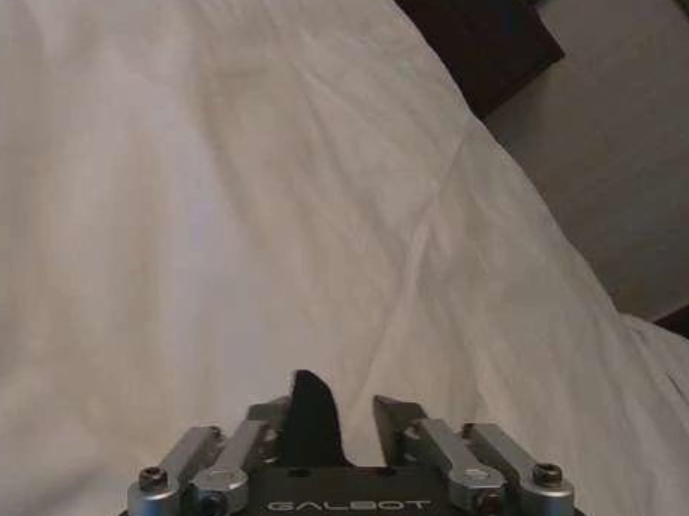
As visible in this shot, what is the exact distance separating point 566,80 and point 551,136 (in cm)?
28.4

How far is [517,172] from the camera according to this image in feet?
3.878

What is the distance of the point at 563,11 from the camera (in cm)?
294.7

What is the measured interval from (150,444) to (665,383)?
4.245 ft

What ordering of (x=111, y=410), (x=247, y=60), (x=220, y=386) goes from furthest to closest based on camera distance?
1. (x=247, y=60)
2. (x=220, y=386)
3. (x=111, y=410)

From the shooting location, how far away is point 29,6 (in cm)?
26.8

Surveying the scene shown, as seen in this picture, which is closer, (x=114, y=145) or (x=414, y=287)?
(x=114, y=145)

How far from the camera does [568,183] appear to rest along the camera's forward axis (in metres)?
3.242

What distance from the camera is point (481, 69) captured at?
2648mm

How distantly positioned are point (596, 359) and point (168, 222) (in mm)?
653

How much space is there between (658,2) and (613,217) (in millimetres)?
1041

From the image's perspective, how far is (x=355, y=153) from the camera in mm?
506

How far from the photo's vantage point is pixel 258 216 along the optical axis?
0.299 meters

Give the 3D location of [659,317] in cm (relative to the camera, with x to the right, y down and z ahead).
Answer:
(174.6, 33.7, 339.8)

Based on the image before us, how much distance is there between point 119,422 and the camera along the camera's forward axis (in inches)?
6.98

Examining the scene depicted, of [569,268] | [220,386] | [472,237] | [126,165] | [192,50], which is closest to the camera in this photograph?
[220,386]

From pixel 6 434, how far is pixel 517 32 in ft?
8.966

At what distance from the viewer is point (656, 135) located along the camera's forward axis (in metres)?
3.075

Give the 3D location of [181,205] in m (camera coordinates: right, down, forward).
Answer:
(-0.074, -0.024, 0.265)

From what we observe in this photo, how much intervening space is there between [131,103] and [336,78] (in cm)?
35.7

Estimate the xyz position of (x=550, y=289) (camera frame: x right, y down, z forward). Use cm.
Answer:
(26.4, 4.2, 78.1)

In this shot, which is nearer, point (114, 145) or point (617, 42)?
point (114, 145)

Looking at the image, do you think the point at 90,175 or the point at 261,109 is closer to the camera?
the point at 90,175
